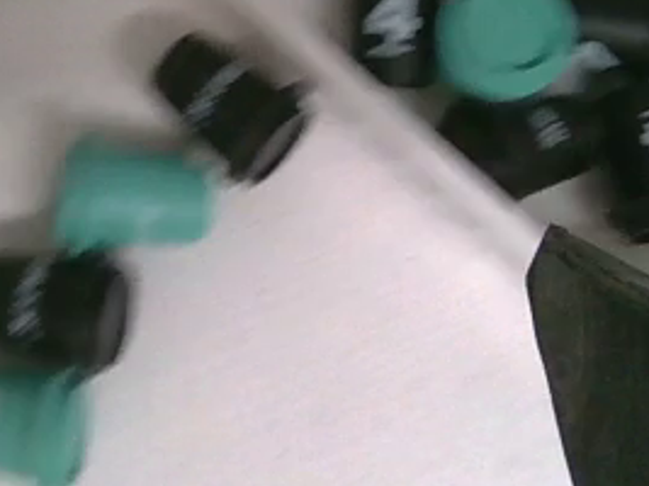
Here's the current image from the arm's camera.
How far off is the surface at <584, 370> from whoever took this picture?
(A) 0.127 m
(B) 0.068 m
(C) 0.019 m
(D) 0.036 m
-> A
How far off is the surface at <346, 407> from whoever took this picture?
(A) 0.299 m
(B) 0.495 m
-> A
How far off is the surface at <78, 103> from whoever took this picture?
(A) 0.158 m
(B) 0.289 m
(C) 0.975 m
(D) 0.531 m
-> B
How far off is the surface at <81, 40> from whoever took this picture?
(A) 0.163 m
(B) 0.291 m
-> B
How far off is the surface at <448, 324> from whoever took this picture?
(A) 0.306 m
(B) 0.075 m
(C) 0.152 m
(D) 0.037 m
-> A
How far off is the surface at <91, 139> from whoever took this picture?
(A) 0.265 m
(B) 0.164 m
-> A
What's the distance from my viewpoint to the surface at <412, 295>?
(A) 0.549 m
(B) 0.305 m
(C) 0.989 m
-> B
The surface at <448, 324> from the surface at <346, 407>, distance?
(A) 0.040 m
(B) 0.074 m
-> A
